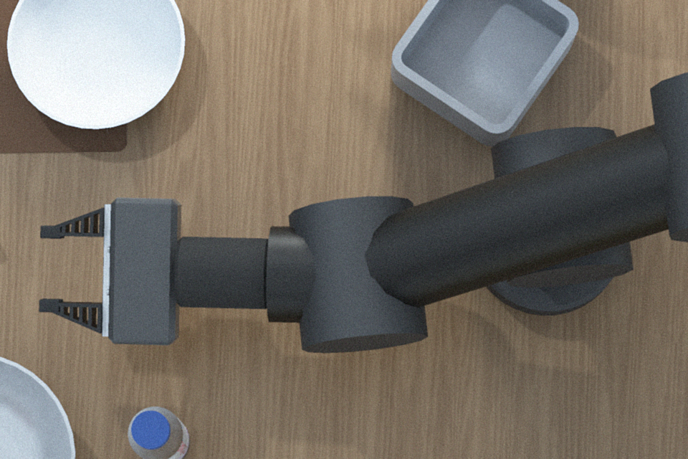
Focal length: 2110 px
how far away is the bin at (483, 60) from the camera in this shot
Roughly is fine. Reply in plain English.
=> 1.8 meters.
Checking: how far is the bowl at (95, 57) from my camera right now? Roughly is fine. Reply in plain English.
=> 1.8 meters.
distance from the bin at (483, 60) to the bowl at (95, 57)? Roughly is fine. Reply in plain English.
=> Estimated: 0.3 meters.
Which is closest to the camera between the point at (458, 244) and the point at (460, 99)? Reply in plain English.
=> Should be the point at (458, 244).
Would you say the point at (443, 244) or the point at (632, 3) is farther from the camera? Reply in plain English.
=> The more distant is the point at (632, 3).
